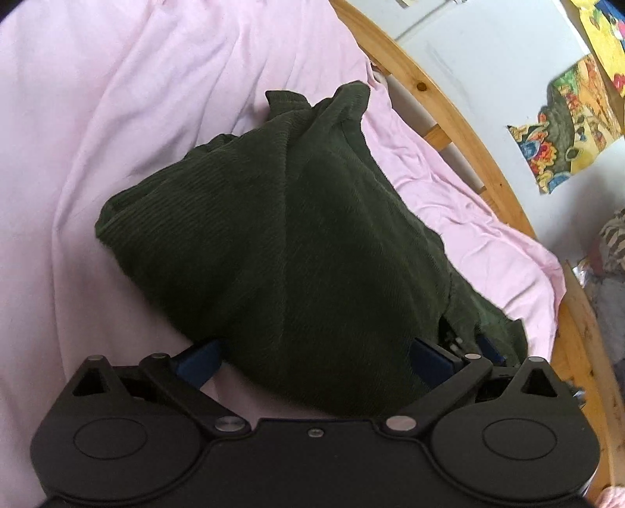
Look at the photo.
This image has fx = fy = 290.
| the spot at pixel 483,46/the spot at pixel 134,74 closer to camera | the spot at pixel 134,74 |
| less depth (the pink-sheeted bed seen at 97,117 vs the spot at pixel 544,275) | the pink-sheeted bed seen at 97,117 |
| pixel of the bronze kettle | not in this picture |
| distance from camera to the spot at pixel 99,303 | 120 millimetres |
